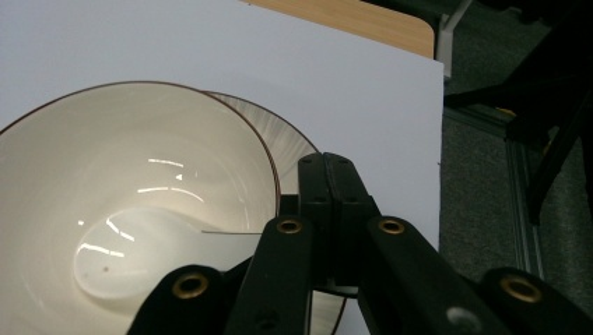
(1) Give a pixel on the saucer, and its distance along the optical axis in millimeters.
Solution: <287, 147>, 189 millimetres
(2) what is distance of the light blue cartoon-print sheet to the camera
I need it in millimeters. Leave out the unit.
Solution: Not in the image
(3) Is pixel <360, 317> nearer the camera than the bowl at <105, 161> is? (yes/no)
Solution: No
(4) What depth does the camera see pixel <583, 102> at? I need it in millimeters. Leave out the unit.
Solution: 853
